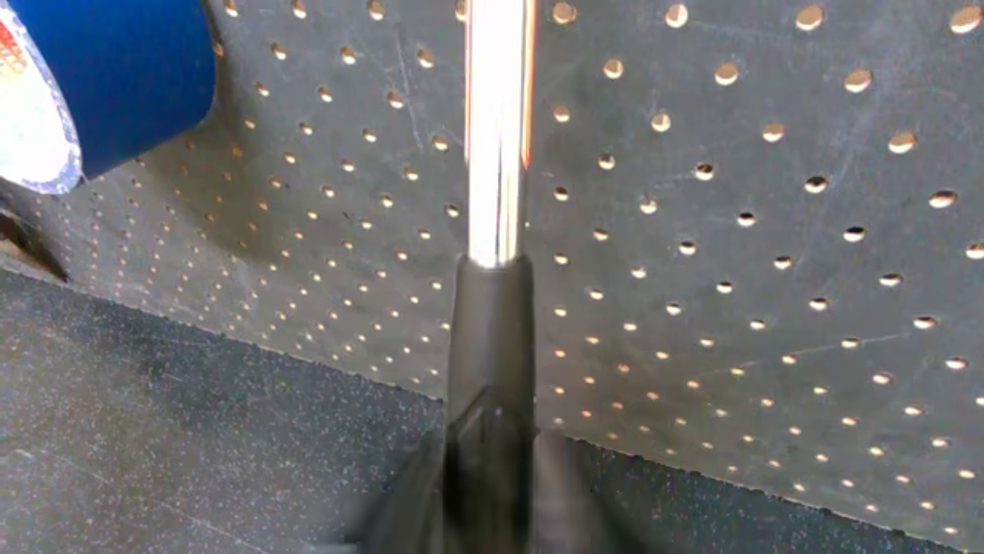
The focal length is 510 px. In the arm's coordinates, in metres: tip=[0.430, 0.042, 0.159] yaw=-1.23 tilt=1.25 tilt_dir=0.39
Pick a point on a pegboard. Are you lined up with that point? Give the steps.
Pegboard: at (757, 194)
Where the gripper would land if lowered vertically: (491, 436)
Gap right in the picture: about 0.072 m
Gap up in the picture: about 0.069 m
Picture right, in the arm's axes = (cos(yaw), sin(yaw)) = (cos(-1.23), sin(-1.23)) = (0.334, -0.942)
Picture up, in the arm's axes = (-sin(yaw), cos(yaw)) = (0.942, 0.334)
Move = gap right * picture right + gap up * picture up = 0.072 * (0.334, -0.942) + 0.069 * (0.942, 0.334) = (0.089, -0.045) m
Target = tip + move = (0.430, 0.042) + (0.089, -0.045) = (0.519, -0.003) m
Distance to move = sqrt(0.089^2 + (-0.045)^2) = 0.100 m
Lined up (within 0.02 m)? 0.100 >= 0.02, so no
